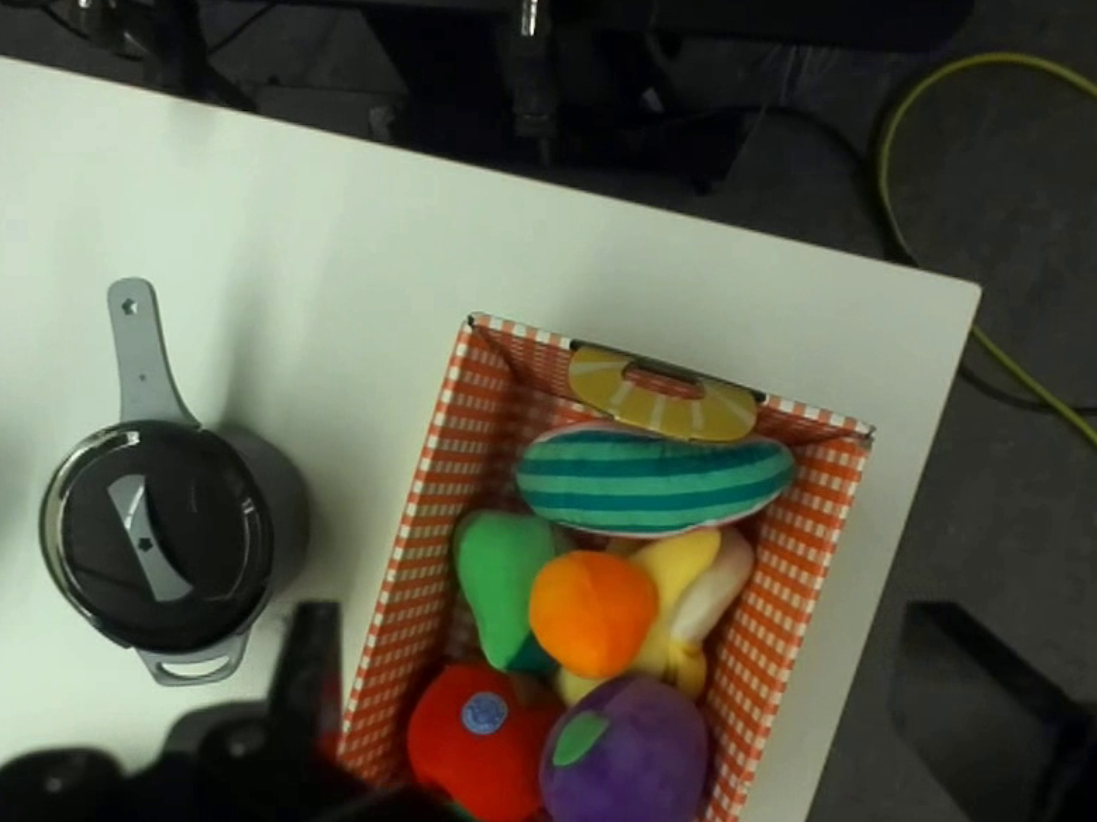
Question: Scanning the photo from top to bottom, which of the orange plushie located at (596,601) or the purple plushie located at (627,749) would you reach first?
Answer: the orange plushie

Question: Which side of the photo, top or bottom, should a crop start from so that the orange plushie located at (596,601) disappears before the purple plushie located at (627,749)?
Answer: top

